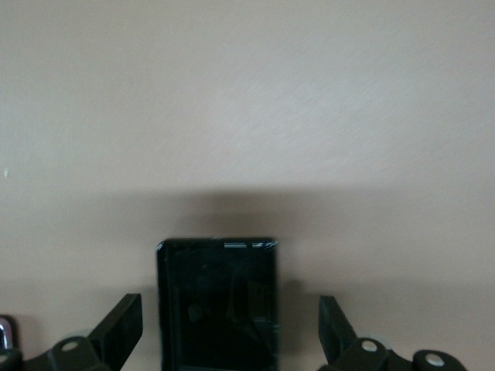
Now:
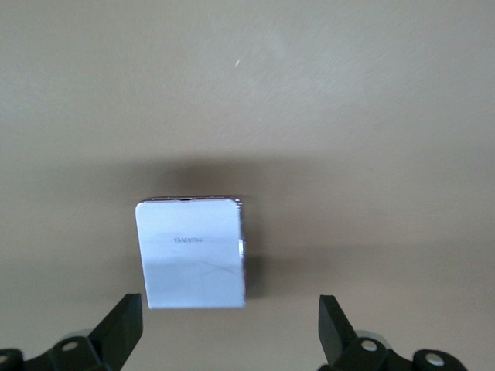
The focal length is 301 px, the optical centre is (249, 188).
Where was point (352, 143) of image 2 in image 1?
[135, 260]
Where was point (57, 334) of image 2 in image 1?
out of view
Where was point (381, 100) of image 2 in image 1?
[164, 213]
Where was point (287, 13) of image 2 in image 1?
[55, 121]
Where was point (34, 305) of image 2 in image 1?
out of view
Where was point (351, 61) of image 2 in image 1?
[127, 170]
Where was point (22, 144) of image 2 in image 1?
out of view
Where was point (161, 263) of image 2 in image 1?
out of view
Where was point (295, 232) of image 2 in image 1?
hidden
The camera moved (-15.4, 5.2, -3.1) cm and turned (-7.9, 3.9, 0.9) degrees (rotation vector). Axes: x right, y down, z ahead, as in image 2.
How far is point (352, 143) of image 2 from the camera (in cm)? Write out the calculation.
Same point in image 1: (135, 260)
Lens distortion: small
Corrected for the turn = (135, 260) rotated by (7.9, -3.9, -0.9) degrees = (115, 221)
Shift in x = 115 - 352 = -237 px
Pixels from centre = 115 - 249 = -134 px
Depth = (focal length * move right - pixels from centre * move ahead) / shift = (301 * (-15.4) - (-134) * (-3.1)) / (-237) = (-4635.4 - 415.4) / (-237) = -5050.8 / (-237) = 21.3 cm
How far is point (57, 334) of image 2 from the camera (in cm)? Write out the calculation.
Same point in image 1: out of view, so can't triangulate
Depth by eye ≈ 24.5 cm
